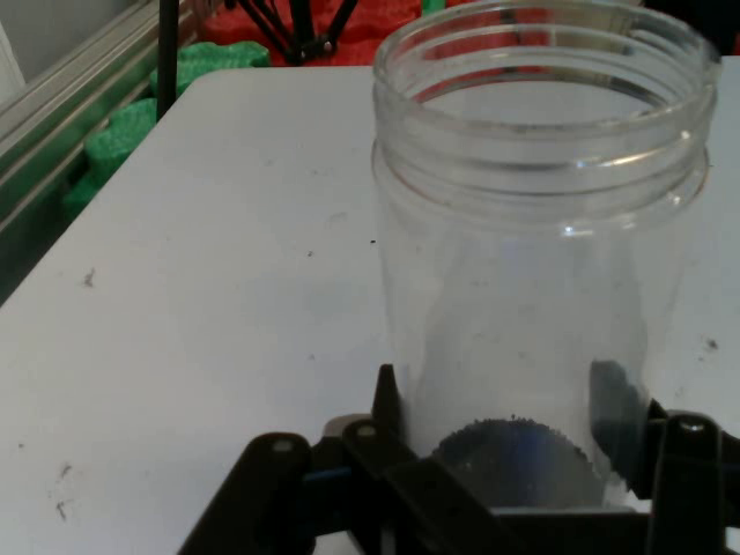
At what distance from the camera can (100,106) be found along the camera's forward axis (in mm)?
690

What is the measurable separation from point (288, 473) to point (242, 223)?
0.310m

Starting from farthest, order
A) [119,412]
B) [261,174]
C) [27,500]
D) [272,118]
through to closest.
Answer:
1. [272,118]
2. [261,174]
3. [119,412]
4. [27,500]

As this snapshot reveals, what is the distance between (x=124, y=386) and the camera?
0.325m

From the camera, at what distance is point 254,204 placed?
44.1 centimetres

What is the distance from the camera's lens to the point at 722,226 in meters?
0.378

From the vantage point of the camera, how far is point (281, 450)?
13.7 centimetres

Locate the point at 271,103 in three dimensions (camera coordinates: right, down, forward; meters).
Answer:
(-0.079, -0.140, 0.560)

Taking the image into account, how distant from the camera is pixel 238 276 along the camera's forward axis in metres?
0.383

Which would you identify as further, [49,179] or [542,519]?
[49,179]

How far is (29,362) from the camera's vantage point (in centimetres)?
34.2

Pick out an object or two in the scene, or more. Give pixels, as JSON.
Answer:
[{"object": "jar", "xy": [539, 256]}]

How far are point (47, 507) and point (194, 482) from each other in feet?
0.188

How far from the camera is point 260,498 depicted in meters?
0.121

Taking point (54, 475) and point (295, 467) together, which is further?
point (54, 475)

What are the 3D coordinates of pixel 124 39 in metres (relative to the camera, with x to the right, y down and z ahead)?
(-0.264, -0.256, 0.759)

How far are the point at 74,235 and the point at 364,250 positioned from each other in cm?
18.1

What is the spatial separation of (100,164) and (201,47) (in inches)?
9.51
